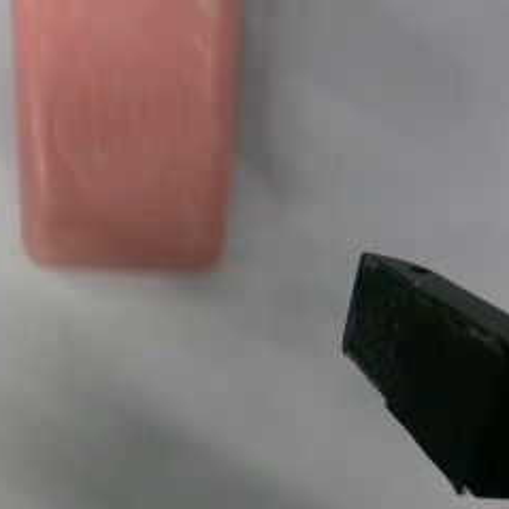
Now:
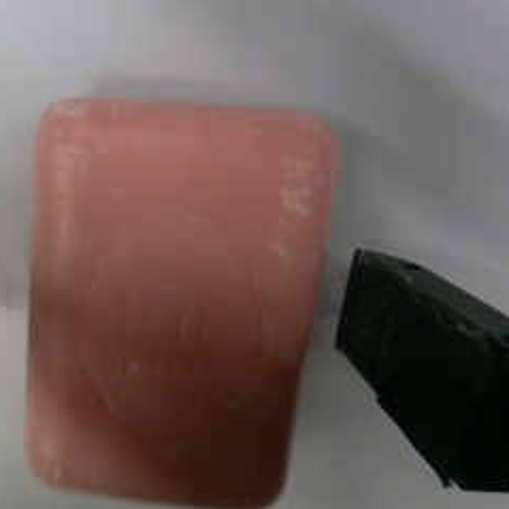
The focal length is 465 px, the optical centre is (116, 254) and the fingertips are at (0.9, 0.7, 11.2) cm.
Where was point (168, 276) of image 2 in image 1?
[116, 73]
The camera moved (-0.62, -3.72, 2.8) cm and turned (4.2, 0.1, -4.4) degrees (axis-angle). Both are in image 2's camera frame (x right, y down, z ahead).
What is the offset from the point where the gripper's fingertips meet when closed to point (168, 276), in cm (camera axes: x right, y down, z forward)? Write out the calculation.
Same point in image 1: (116, 73)
Lens distortion: small
Corrected for the turn = (116, 73) rotated by (-4.2, -0.1, 4.4) degrees = (127, 112)
Disparity in y = 112 - 276 = -164 px
Pixels from centre = 112 - 254 = -142 px
Depth = (focal length × move down - pixels from centre × move ahead) / disparity = (465 × (-3.72) - (-142) × 2.8) / (-164) = (-1729.8 - (-397.6)) / (-164) = -1332.2 / (-164) = 8.1 cm
Right of the camera = (x - centre x) × depth / focal length = (168 - 116) × 8.1 / 465 = 0.9 cm
Down from the camera = (y - centre y) × depth / focal length = (276 - 254) × 8.1 / 465 = 0.4 cm
Offset = (right, down, depth) - fingertips = (0.9, 0.4, 8.1) - (0.9, 0.7, 11.2) = (0.0, -0.3, -3.1) cm
Between the fingers? maybe
